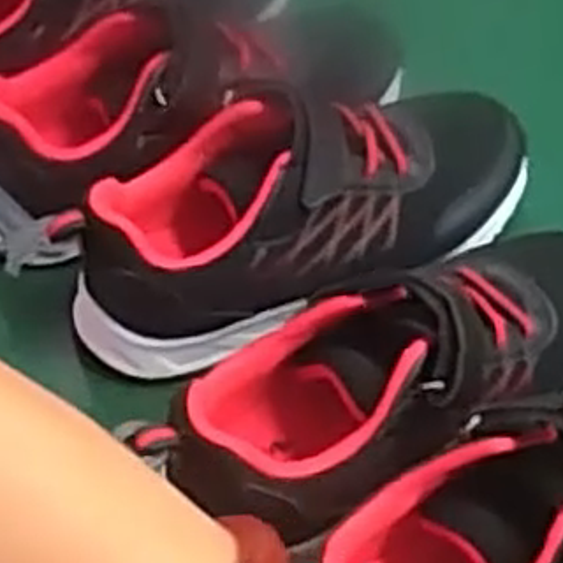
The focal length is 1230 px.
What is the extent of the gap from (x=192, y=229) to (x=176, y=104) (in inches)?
2.25

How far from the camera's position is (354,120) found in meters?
0.560

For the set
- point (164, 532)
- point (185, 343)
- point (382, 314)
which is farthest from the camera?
point (185, 343)

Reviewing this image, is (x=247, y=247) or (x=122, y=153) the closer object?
(x=247, y=247)

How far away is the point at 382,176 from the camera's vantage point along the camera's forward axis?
0.541 meters

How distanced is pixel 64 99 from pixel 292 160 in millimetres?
151

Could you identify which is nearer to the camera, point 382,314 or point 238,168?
point 382,314

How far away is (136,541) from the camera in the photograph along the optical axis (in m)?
0.276

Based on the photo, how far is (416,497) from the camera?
42.8 cm

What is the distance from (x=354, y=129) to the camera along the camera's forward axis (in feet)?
1.827

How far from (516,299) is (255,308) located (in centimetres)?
11.1

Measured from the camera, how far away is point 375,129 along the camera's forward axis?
560mm

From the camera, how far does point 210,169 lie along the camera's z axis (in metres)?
0.548

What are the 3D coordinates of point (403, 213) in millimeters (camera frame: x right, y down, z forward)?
(54, -29, 550)

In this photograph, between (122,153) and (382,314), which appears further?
(122,153)

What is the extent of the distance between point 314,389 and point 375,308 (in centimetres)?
4.8

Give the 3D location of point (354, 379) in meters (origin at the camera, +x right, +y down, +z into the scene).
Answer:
(0.027, 0.037, 0.465)

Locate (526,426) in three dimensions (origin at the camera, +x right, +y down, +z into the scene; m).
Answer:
(0.084, 0.050, 0.422)

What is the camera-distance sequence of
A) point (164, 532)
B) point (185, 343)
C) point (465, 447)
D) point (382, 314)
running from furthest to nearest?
point (185, 343) → point (382, 314) → point (465, 447) → point (164, 532)

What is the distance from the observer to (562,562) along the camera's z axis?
15.53 inches

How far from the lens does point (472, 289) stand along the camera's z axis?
498mm

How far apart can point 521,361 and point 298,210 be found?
0.360 ft

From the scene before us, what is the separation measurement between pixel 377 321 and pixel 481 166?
12.1cm
